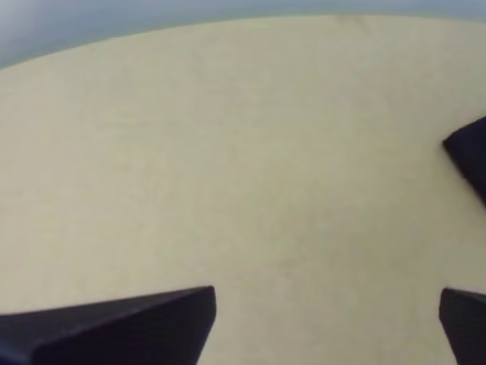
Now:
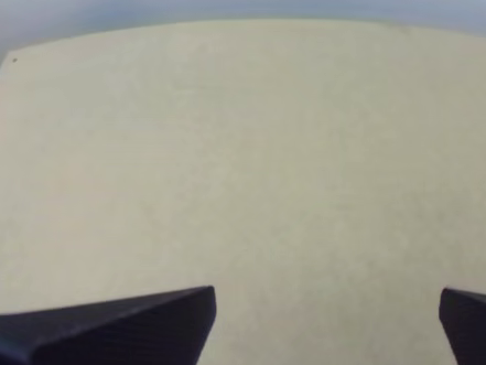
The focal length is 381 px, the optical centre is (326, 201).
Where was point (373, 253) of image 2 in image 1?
[318, 310]
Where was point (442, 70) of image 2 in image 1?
[402, 67]
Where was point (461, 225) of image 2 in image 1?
[418, 265]
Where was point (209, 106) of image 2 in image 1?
[136, 146]
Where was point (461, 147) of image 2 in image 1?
[421, 166]
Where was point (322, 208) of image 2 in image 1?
[261, 264]
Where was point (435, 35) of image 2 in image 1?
[396, 23]
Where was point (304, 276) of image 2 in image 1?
[245, 343]
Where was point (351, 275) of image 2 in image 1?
[294, 338]
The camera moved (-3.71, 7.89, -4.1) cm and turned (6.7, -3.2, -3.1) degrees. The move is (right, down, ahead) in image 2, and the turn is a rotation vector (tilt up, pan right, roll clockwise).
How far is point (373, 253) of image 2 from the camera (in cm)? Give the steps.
Match in image 1: (318, 310)
Lens distortion: small
With the camera's turn undone = (318, 310) rotated by (-6.7, 3.2, 3.1) degrees = (332, 360)
Parallax in y = 360 - 253 = 107 px
Pixels from centre = 360 - 201 = 159 px
Depth = (focal length × move down - pixels from centre × move ahead) / parallax = (381 × 7.89 - 159 × (-4.1)) / 107 = (3006.09 - (-651.9)) / 107 = 3657.99 / 107 = 34.2 cm
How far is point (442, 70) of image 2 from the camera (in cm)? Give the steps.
Match in image 1: (402, 67)
Lens distortion: too large to triangulate
Depth ≈ 50.6 cm
